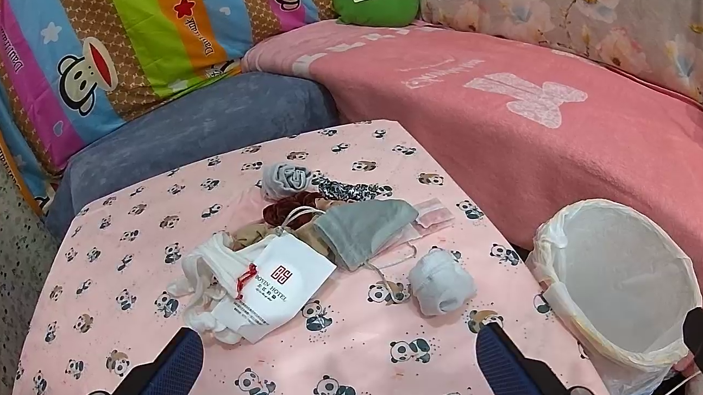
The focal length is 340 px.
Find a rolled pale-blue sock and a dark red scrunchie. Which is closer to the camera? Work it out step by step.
Rolled pale-blue sock: pixel (440, 282), depth ≈ 27.3 cm
Dark red scrunchie: pixel (280, 210), depth ≈ 36.7 cm
Comparison: 27.3 < 36.7
Closer to the camera: rolled pale-blue sock
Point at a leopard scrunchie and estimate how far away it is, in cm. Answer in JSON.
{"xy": [349, 190], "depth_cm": 39.4}
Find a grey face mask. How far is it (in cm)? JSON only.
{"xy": [365, 229], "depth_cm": 34.0}
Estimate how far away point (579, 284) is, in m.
0.435
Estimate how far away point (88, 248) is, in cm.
43.8
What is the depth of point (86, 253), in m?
0.429
